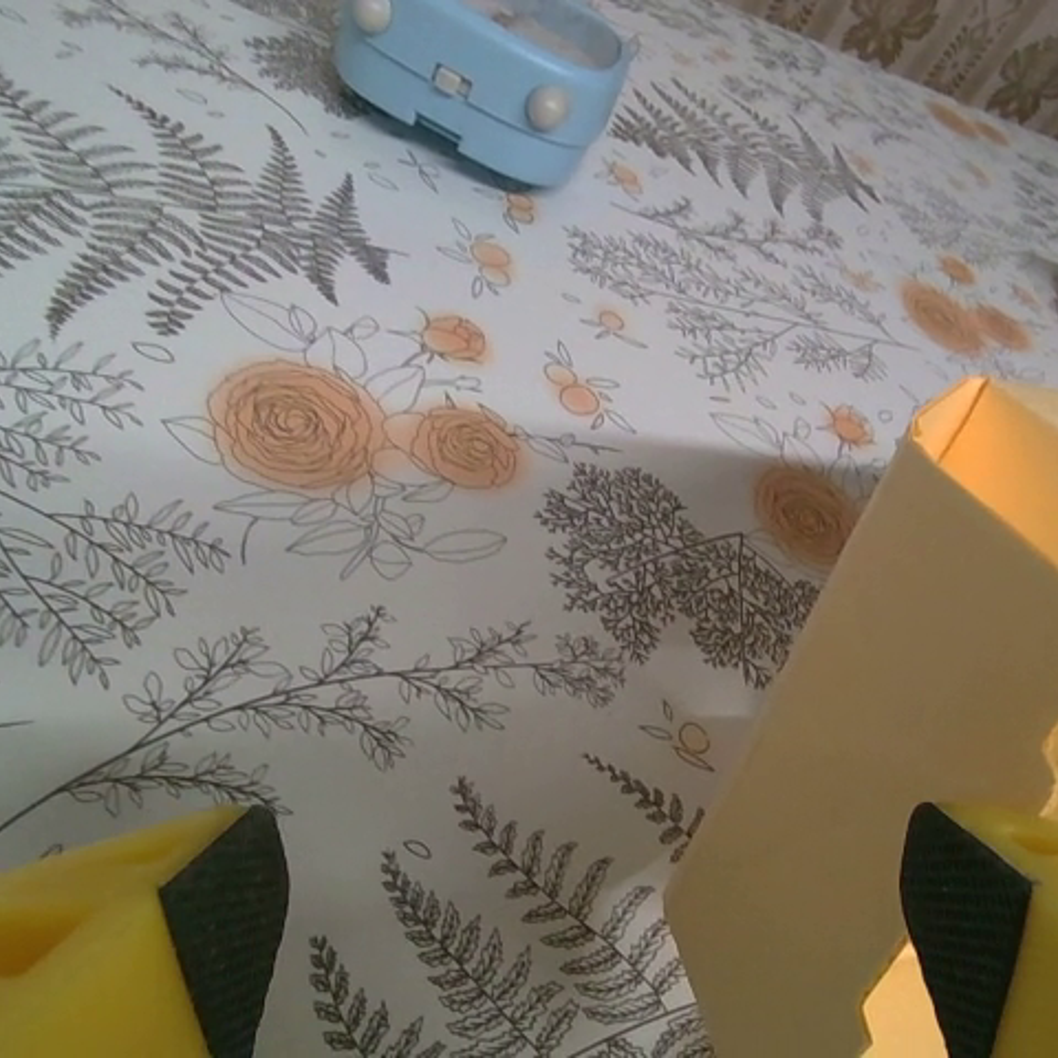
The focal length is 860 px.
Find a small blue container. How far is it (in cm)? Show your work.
Location: (512, 78)
Edge pixels: (358, 93), (618, 93)
Apparent size = 618 - 358 = 260 px
True size: about 8.3 cm
Distance = focal length * true size / apparent size = 860 * 8.3 / 260 = 27.5 cm
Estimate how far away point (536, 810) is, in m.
0.169
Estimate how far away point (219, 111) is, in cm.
25.8
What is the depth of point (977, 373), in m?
0.358
